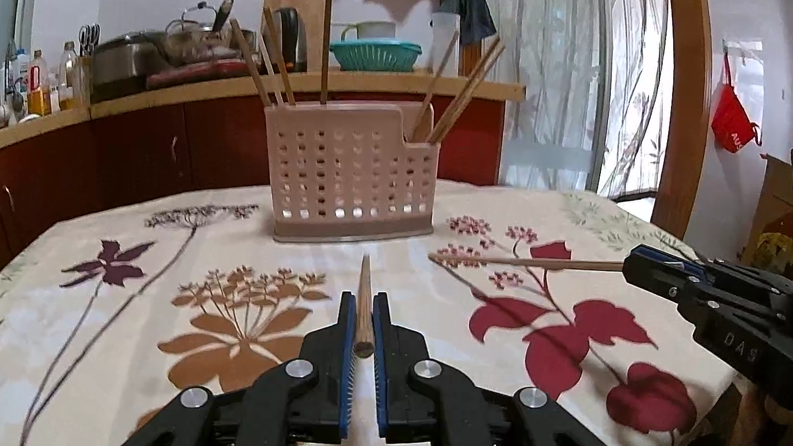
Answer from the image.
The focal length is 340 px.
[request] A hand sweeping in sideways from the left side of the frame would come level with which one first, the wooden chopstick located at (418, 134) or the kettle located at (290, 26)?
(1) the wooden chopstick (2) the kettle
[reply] 2
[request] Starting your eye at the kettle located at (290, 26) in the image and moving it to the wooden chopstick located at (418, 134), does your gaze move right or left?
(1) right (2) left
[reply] 1
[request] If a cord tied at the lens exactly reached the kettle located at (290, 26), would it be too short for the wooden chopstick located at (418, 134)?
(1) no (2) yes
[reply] 1
